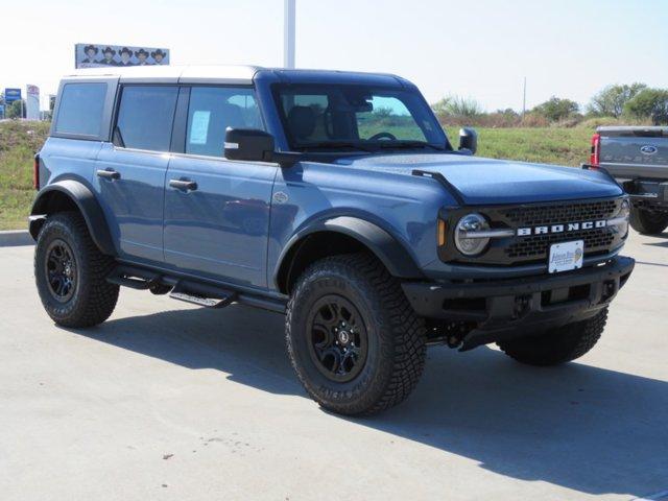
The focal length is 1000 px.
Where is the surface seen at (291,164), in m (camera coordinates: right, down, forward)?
(-0.24, -0.49, 5.65)

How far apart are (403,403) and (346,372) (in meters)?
0.51

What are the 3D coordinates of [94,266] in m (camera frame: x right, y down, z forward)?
(-1.69, 0.11, 7.04)

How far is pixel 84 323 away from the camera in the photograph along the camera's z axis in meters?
7.23

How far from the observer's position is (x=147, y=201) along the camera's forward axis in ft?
21.5

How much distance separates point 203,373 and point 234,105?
1.67 meters

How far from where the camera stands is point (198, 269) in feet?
20.6

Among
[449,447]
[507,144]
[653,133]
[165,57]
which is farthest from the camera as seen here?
[165,57]

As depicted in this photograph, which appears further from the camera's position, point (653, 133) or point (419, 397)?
point (653, 133)

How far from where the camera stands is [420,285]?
4918mm

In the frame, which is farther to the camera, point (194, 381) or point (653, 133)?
point (653, 133)

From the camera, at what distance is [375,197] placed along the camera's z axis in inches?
203

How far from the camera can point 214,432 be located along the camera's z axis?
502cm

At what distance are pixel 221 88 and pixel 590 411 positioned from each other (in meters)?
2.97

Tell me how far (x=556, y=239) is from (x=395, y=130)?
1.61 m

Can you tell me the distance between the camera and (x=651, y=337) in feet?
24.4

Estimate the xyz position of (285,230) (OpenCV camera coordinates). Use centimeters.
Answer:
(-27, -11, 561)

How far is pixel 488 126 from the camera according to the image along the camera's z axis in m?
45.6

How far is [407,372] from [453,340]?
39 centimetres

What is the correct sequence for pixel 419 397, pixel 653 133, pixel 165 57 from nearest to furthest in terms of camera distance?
pixel 419 397
pixel 653 133
pixel 165 57

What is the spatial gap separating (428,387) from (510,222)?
1.40 meters

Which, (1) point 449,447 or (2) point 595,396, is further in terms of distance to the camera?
(2) point 595,396

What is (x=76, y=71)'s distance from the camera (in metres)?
7.69
